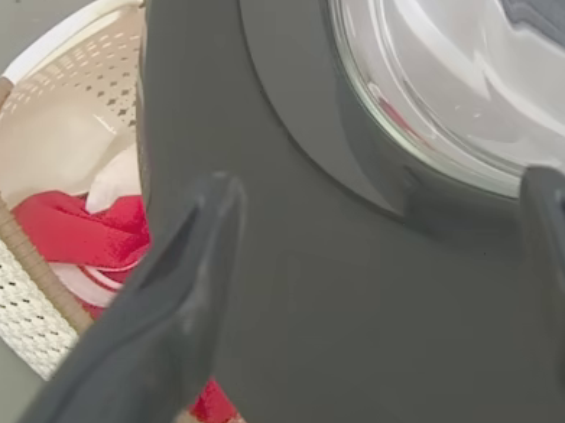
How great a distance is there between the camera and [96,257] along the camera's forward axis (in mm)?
509

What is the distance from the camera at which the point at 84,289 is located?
511 mm

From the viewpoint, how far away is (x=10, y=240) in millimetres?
416

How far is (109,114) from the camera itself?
595mm

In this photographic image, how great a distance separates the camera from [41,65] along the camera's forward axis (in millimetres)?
446

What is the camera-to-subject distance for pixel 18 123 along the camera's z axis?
0.556 meters
